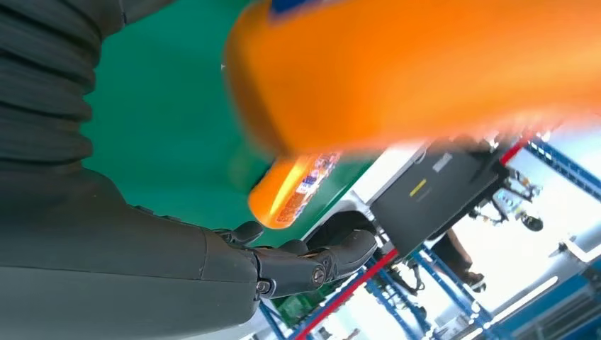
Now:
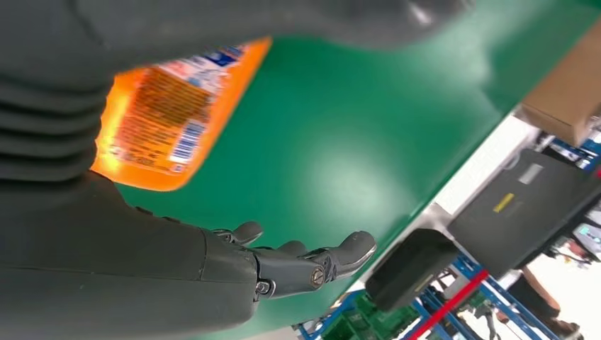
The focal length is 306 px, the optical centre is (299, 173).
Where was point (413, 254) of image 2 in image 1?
[331, 237]
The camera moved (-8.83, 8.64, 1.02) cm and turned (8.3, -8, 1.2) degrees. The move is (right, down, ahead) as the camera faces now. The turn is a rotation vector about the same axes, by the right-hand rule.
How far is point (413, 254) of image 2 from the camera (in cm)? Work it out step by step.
Match in image 1: (331, 237)
Lens distortion: small
With the camera's turn undone = (331, 237) rotated by (-8.3, 8, -1.2) degrees = (379, 286)
Disparity in x = 379 - 413 = -34 px
Pixels from centre = 379 - 299 = 80 px
Depth = (focal length * move right - pixels from centre * move ahead) / disparity = (306 * (-8.83) - 80 * 1.02) / (-34) = (-2701.98 - 81.6) / (-34) = -2783.58 / (-34) = 81.9 cm
